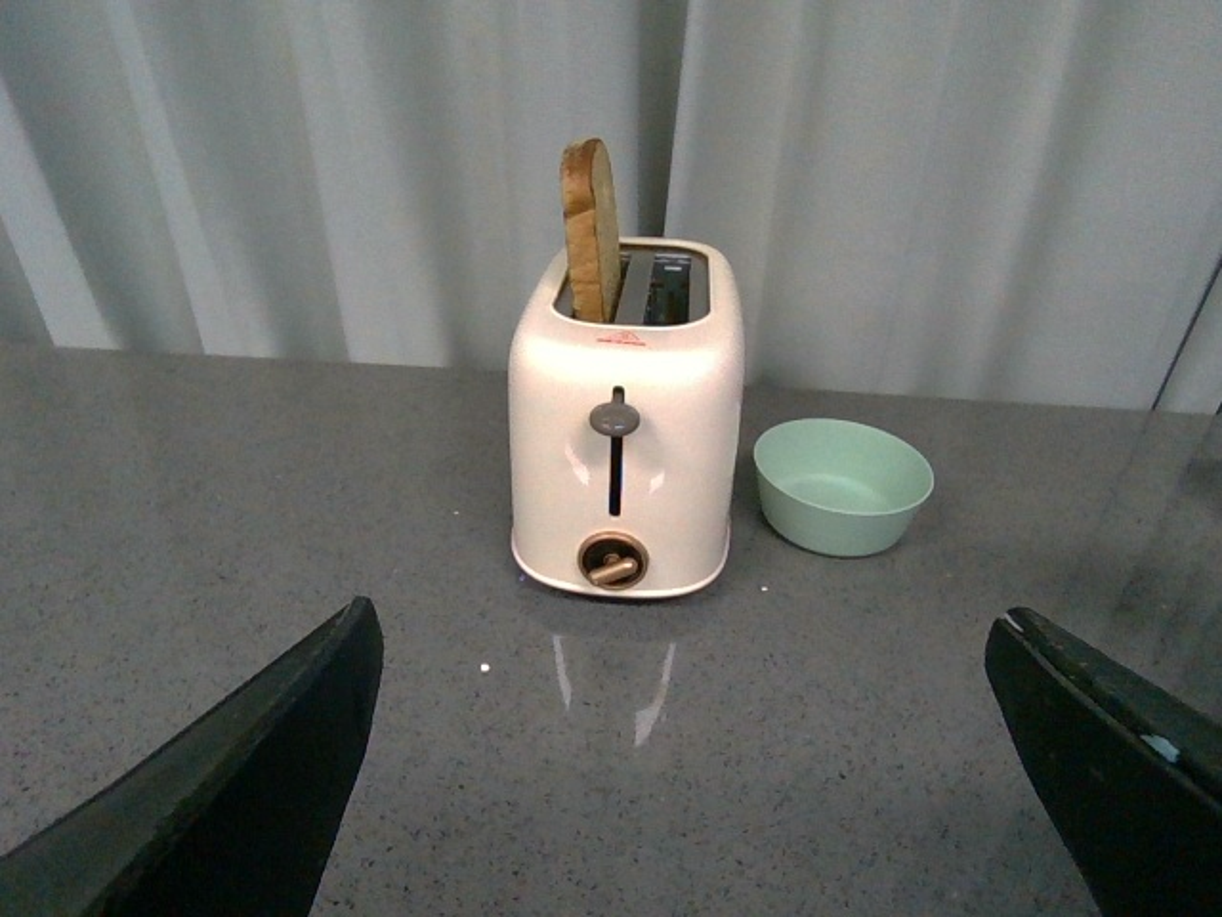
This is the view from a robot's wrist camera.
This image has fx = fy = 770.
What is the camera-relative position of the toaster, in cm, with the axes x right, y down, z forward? (0.7, -2.8, 36.1)
